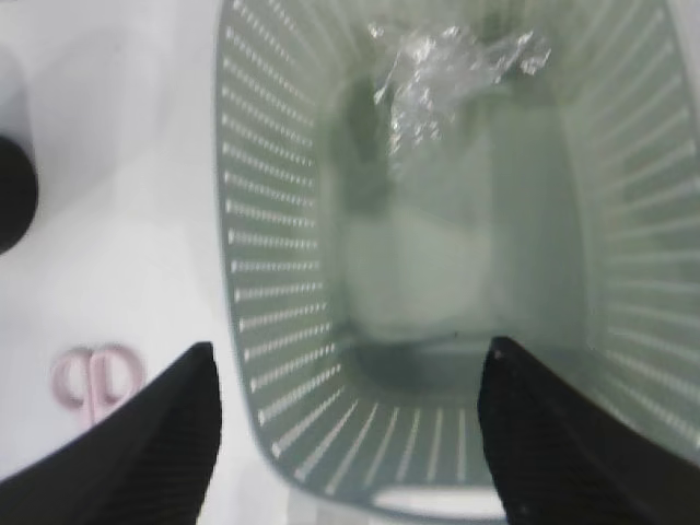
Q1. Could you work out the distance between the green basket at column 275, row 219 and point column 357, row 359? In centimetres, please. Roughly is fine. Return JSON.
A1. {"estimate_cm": 8}

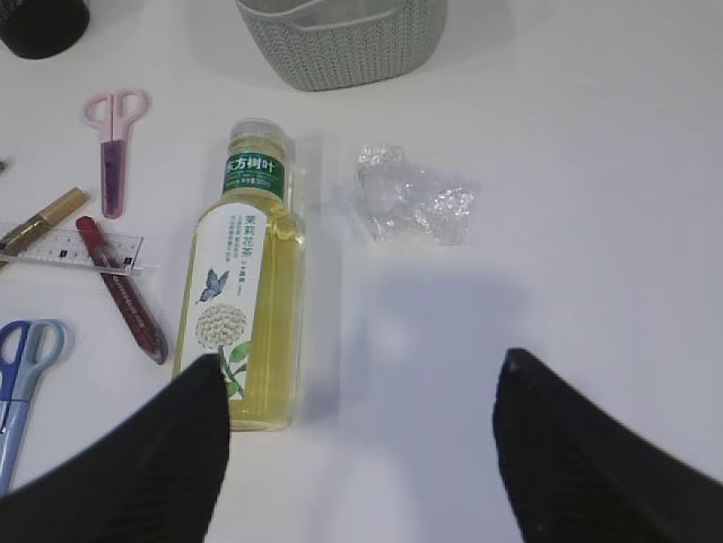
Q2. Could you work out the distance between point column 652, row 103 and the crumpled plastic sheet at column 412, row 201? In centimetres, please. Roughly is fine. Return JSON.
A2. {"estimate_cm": 19}

